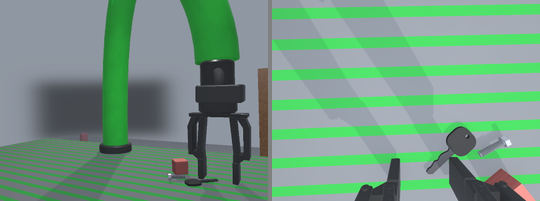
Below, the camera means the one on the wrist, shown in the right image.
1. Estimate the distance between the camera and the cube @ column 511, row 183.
119 millimeters
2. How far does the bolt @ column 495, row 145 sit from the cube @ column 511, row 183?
32 millimeters
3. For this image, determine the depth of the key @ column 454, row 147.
132 millimeters
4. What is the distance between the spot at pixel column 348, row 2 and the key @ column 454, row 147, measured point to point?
168 millimeters
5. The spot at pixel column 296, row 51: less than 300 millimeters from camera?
yes
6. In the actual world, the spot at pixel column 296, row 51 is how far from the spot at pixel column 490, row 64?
184 millimeters
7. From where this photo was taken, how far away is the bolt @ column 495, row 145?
129 millimeters
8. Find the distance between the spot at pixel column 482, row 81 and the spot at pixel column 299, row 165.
194 millimeters
